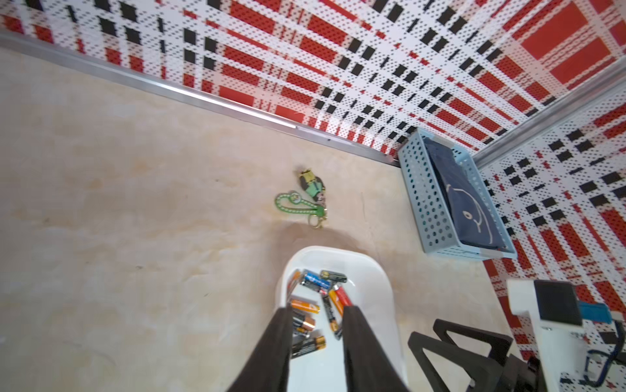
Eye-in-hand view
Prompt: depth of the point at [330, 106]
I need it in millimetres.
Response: Roughly 504 millimetres from the viewpoint.

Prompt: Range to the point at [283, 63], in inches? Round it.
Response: Somewhere near 16 inches.

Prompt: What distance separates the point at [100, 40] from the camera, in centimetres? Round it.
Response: 35 centimetres from the camera.

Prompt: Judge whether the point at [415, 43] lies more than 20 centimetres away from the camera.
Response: yes

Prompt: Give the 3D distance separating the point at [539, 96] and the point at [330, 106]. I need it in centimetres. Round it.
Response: 48 centimetres

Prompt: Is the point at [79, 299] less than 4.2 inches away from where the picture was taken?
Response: no

